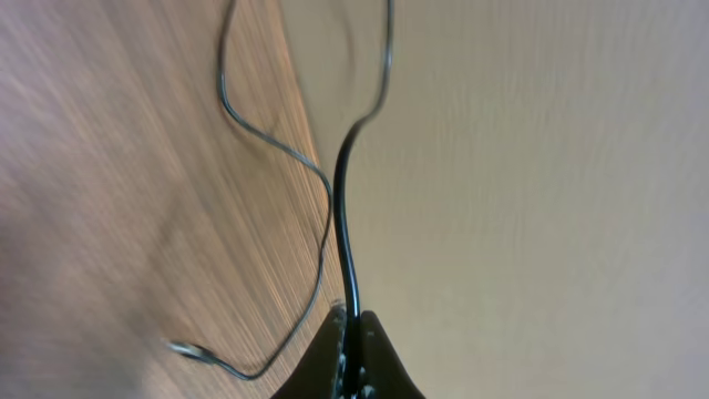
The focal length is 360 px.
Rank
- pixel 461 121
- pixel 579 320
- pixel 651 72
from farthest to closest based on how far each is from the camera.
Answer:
pixel 579 320, pixel 461 121, pixel 651 72

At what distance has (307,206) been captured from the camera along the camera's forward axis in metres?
0.319

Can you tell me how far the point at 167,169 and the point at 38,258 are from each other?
0.074 meters

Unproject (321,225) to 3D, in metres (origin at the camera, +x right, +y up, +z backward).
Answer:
(-0.031, -0.023, -0.339)

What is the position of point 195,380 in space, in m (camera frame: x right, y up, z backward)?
(-0.105, -0.118, -0.234)

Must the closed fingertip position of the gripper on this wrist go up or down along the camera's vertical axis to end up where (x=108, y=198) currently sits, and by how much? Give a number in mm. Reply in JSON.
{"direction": "up", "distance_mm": 35}

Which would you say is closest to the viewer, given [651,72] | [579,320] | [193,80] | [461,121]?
[651,72]

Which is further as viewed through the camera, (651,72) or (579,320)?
(579,320)

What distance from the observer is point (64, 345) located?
172 millimetres

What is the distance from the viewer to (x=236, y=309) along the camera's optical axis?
260 mm

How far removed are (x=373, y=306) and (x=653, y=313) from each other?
23.9 cm

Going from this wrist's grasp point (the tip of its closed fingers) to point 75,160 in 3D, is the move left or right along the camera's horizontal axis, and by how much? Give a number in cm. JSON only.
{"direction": "left", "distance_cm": 13.3}

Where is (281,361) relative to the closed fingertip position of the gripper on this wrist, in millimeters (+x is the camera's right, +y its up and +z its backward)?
(-61, -103, -209)

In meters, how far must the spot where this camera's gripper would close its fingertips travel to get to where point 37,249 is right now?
0.158

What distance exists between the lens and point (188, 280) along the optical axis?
8.88 inches

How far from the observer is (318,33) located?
0.260m

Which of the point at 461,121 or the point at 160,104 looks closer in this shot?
the point at 160,104

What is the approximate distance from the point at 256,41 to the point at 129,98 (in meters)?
0.105

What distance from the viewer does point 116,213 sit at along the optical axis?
188 millimetres

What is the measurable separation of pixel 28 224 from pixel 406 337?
33.7 centimetres

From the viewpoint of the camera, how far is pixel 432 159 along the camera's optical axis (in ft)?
0.873

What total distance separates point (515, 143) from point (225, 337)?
0.779ft

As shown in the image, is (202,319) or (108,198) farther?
(202,319)

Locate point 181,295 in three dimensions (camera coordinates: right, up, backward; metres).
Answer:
(-0.108, -0.059, -0.222)

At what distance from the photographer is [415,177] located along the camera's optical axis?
0.925ft

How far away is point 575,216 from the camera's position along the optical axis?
23.5cm

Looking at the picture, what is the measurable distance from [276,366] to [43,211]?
206 millimetres
